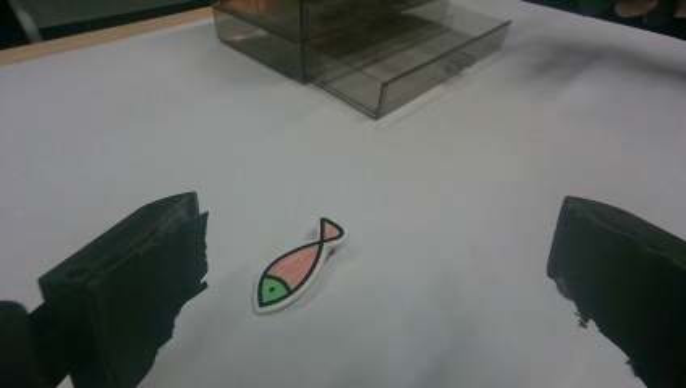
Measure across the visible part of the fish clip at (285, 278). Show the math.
Real size ≈ 5.5 cm
Opposite edges: (256, 308), (338, 226)
Size in pixels = √((338 - 256)² + (308 - 226)²) = 116 px
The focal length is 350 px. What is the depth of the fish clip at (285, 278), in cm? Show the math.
Depth = focal length × real size / size in pixels = 350 × 5.5 / 116 = 16.6 cm
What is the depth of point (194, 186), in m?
0.212
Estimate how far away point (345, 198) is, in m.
0.212
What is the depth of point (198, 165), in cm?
22.5
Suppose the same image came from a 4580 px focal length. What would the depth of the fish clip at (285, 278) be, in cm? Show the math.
Depth = focal length × real size / size in pixels = 4580 × 5.5 / 116 = 217.2 cm
